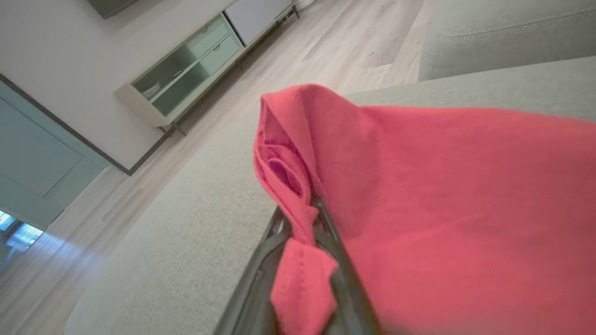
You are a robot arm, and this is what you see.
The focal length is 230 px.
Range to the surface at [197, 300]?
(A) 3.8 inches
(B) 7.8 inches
B
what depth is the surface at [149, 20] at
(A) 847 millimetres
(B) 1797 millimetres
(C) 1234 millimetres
B
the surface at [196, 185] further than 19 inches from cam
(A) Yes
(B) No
B
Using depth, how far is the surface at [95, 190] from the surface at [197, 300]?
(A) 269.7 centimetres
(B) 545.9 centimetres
A
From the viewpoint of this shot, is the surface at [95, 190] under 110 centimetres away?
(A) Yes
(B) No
B
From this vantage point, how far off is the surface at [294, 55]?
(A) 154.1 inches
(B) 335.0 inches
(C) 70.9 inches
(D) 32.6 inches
C
